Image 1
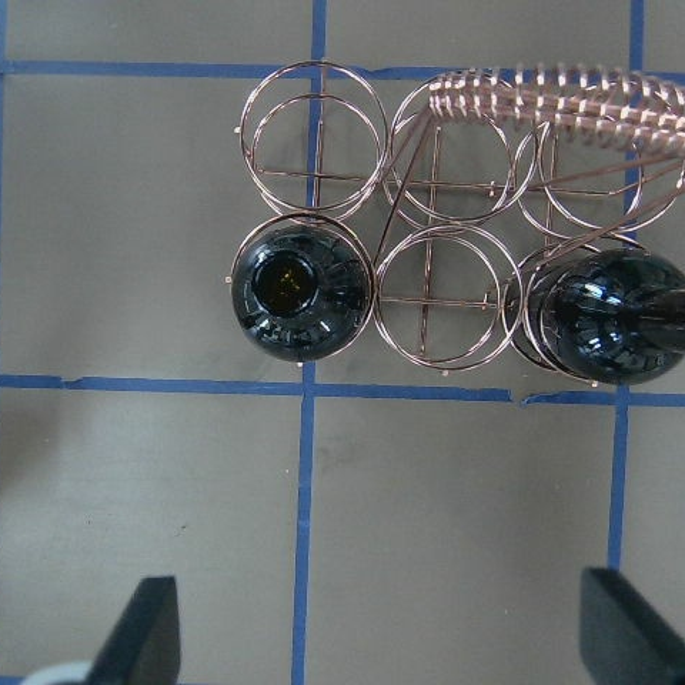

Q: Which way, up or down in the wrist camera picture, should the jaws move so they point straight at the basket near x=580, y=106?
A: Up
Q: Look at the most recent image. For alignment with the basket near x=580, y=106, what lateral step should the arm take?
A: Right by 5.5 cm
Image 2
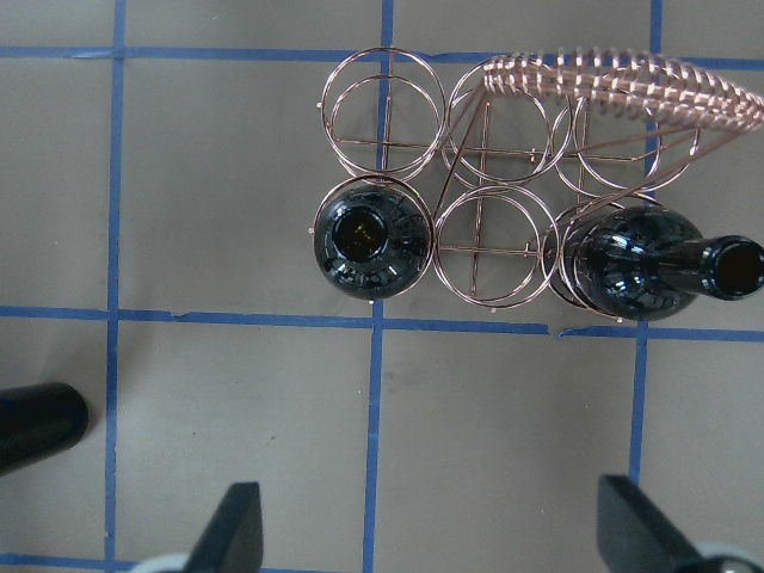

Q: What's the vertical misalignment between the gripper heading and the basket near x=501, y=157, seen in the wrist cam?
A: Up by 14.2 cm
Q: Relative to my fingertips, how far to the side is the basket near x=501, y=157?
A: Right by 9.1 cm
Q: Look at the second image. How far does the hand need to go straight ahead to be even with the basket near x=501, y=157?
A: About 34.5 cm
